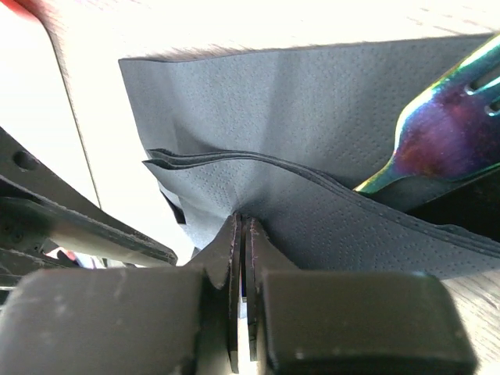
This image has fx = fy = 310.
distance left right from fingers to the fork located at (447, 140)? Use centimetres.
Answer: From here, 5.1 cm right.
